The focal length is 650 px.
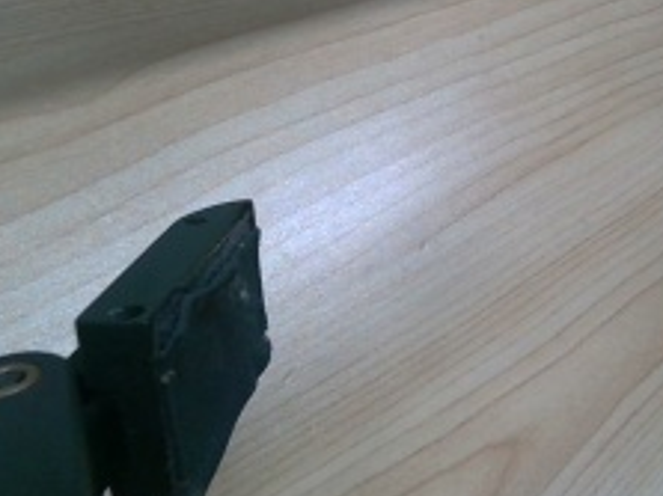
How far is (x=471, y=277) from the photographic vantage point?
16.9cm

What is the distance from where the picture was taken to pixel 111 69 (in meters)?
0.168

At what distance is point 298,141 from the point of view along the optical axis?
0.174 m

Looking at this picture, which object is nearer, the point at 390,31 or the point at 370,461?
the point at 370,461

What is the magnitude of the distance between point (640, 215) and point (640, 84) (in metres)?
0.060

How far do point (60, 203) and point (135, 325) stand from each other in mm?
87

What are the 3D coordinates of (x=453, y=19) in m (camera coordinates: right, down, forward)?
(0.041, -0.076, 0.211)

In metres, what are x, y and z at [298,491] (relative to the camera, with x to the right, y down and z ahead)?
(-0.006, 0.050, 0.135)

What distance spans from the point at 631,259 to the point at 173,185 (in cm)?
13.2

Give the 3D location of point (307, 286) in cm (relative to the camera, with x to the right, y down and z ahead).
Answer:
(-0.5, 0.9, 15.6)

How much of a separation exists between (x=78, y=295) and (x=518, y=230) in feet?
0.369

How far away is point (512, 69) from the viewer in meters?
0.208

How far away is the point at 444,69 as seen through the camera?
19.9cm

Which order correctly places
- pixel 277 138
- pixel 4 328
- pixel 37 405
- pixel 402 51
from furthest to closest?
pixel 402 51
pixel 277 138
pixel 4 328
pixel 37 405

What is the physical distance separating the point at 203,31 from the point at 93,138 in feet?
0.146

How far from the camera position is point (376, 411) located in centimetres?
14.7

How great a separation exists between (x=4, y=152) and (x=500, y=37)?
150 millimetres

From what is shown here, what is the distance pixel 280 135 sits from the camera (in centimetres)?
17.3

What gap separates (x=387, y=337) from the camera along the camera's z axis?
155 millimetres

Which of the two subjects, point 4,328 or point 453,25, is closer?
point 4,328

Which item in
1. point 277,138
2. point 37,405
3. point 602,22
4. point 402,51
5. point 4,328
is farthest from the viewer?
point 602,22

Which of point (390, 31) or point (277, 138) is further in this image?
point (390, 31)

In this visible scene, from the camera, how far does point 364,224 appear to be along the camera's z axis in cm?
16.8
